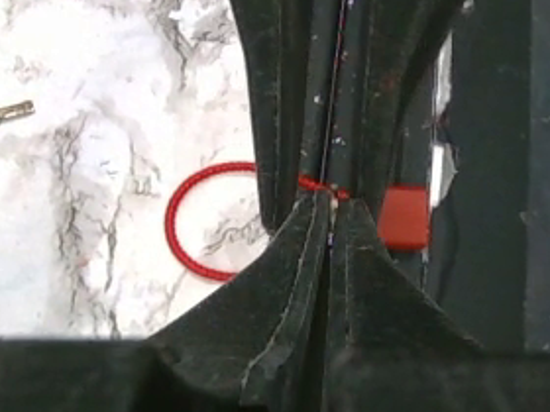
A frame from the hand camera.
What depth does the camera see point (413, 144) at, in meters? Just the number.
0.445
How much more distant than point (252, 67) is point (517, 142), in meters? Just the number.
0.307
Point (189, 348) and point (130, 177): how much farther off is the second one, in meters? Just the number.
0.331
